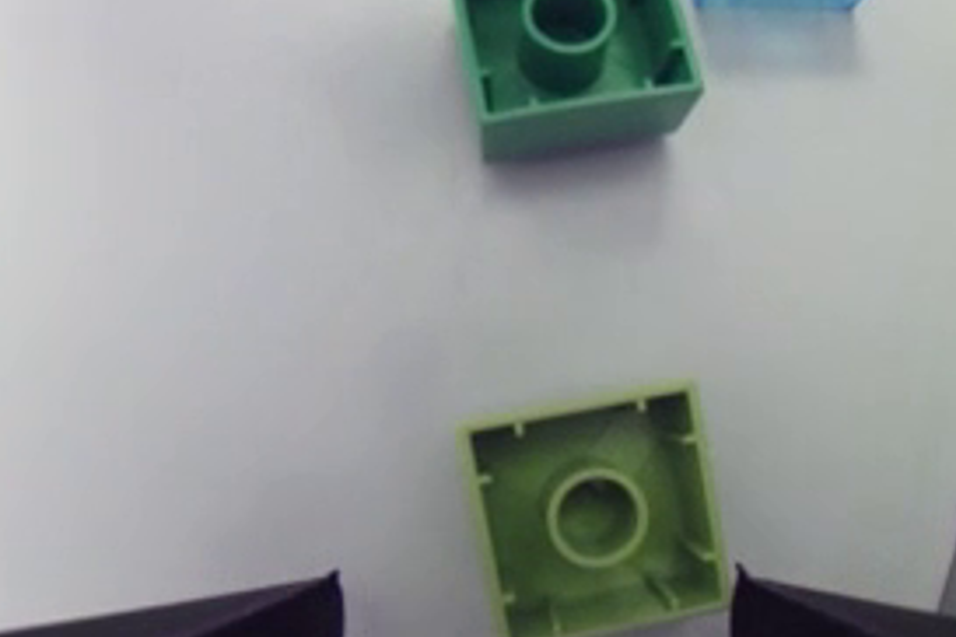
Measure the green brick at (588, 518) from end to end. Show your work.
Physical size ≈ 3.2 cm
Edge pixels: (484, 539), (711, 495)
Apparent size = √((711 − 484)² + (539 − 495)²) = 231 px
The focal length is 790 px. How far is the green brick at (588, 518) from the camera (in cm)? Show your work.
Distance = focal length × physical size ÷ apparent size = 790 × 3.2 ÷ 231 = 10.9 cm
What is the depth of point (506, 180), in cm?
12.4
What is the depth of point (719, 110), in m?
0.13
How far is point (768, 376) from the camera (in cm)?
12.6
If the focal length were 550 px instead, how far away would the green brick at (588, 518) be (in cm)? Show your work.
Distance = focal length × physical size ÷ apparent size = 550 × 3.2 ÷ 231 = 7.6 cm
